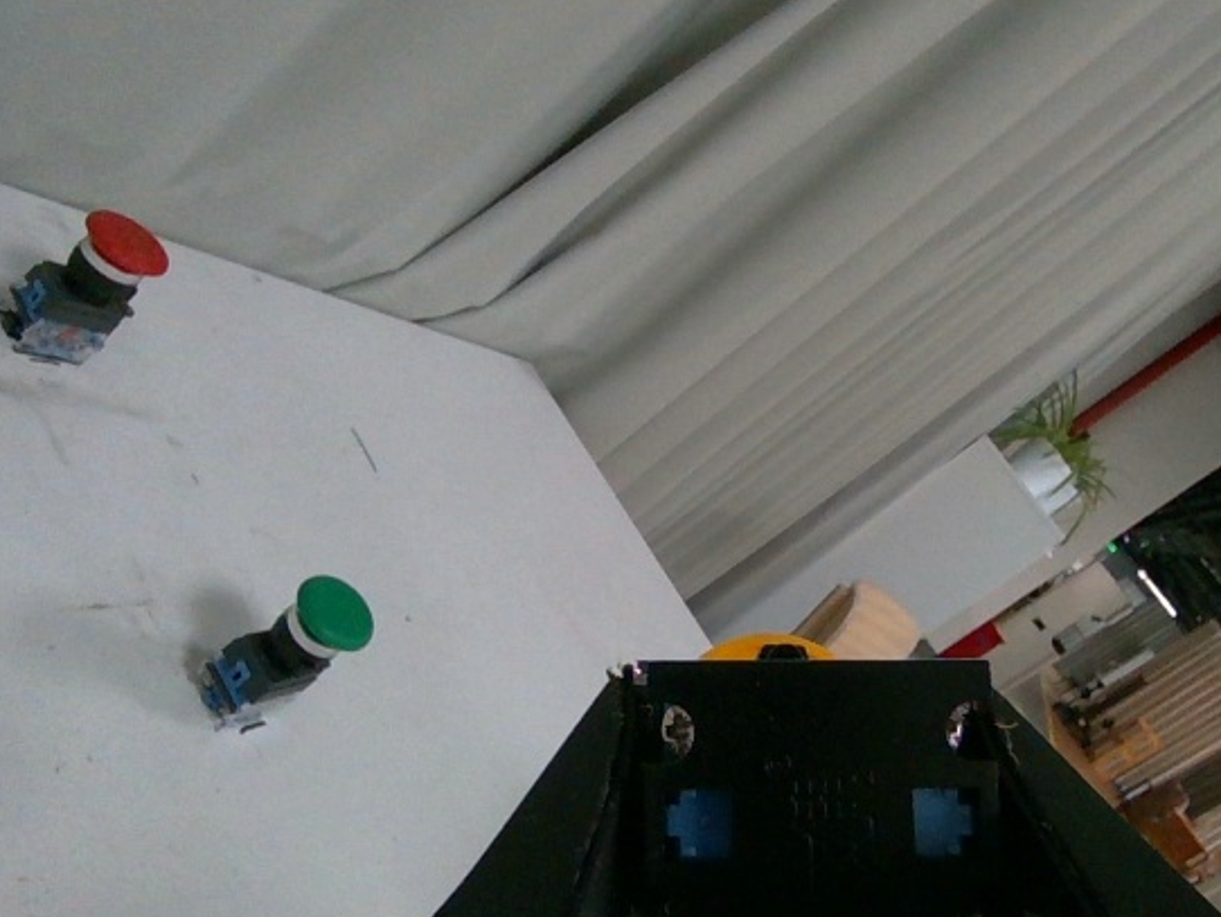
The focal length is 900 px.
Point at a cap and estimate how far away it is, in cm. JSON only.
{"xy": [336, 616], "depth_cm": 38.9}
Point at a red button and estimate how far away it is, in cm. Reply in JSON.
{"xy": [127, 244], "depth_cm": 42.2}
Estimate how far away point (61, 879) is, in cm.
30.5
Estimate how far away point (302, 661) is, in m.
0.389
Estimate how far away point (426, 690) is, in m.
0.522
